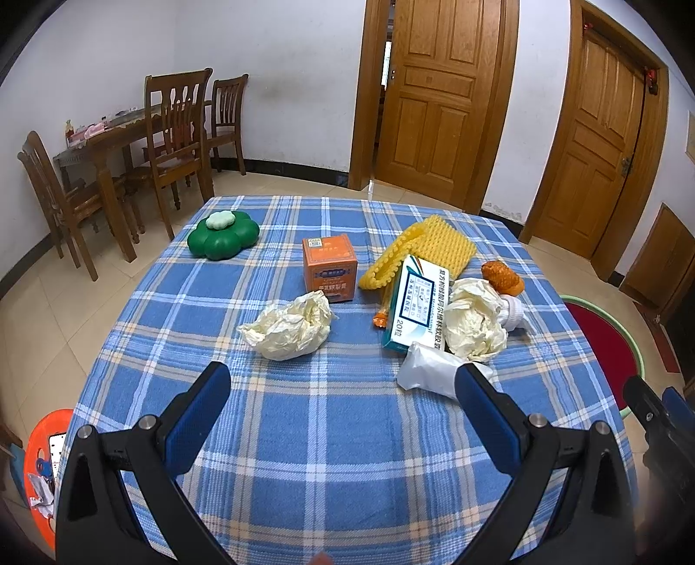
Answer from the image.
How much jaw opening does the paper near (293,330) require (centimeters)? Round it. 4
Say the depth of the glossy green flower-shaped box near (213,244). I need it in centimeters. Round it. 29
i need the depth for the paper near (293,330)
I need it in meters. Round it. 0.18
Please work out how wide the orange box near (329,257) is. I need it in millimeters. 46
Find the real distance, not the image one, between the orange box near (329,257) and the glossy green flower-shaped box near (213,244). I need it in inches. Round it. 6
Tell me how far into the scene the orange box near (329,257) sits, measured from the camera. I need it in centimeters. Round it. 23
